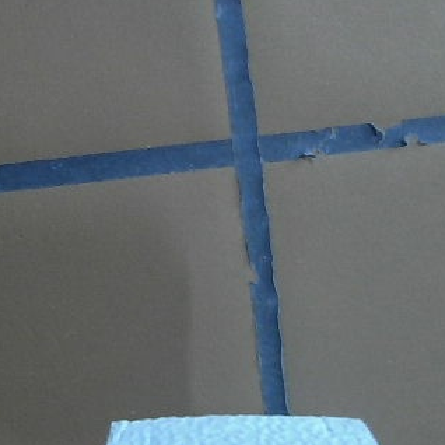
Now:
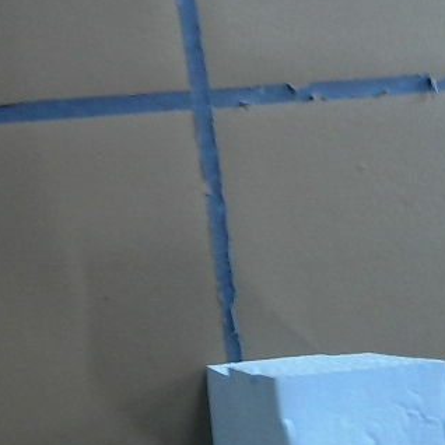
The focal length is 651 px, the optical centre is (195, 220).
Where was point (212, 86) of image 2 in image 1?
[262, 131]
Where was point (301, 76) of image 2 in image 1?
[389, 112]
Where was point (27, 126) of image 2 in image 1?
[10, 197]
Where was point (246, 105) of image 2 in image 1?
[311, 157]
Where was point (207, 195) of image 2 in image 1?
[253, 283]
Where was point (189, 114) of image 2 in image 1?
[230, 171]
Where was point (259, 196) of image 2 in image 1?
[326, 284]
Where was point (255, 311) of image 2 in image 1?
hidden
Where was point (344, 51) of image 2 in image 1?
out of view
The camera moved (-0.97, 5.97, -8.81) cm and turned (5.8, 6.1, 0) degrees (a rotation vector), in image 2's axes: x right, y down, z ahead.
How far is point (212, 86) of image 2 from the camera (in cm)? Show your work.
In image 1: (262, 131)
Lens distortion: small
With the camera's turn undone = (262, 131) rotated by (-5.8, -6.1, 0) degrees = (192, 198)
Shift in y = 198 - 86 = 112 px
Pixels from centre = 198 - 220 = -22 px
Depth = (focal length · move down - pixels from centre · move ahead) / shift = (651 · 5.97 - (-22) · (-8.81)) / 112 = (3886.47 - 193.82) / 112 = 3692.65 / 112 = 33.0 cm
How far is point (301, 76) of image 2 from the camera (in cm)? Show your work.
In image 1: (389, 112)
Lens distortion: small
With the camera's turn undone = (389, 112) rotated by (-5.8, -6.1, 0) degrees = (314, 181)
Shift in y = 181 - 76 = 105 px
Pixels from centre = 181 - 220 = -39 px
Depth = (focal length · move down - pixels from centre · move ahead) / shift = (651 · 5.97 - (-39) · (-8.81)) / 105 = (3886.47 - 343.59) / 105 = 3542.88 / 105 = 33.7 cm
